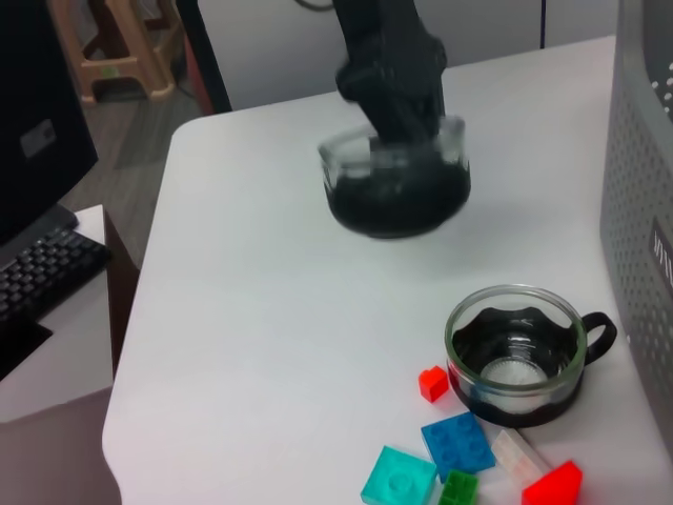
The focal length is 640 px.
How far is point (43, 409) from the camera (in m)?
0.691
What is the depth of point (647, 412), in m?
0.354
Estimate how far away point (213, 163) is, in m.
0.622
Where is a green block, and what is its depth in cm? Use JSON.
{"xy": [461, 488], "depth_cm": 33.1}
